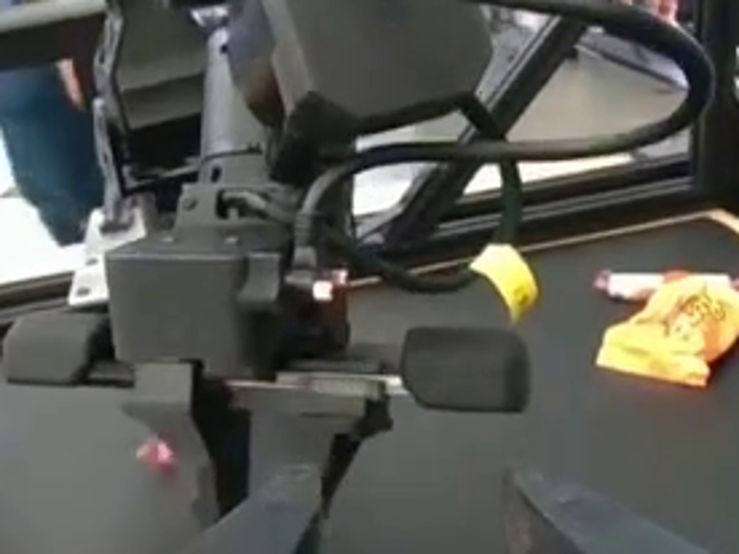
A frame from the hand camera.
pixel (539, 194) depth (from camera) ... 62.8 cm.
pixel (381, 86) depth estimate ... 23.6 cm.
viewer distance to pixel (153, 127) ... 49.8 cm.
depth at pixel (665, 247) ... 56.0 cm.
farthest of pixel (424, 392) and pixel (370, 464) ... Pixel (370, 464).
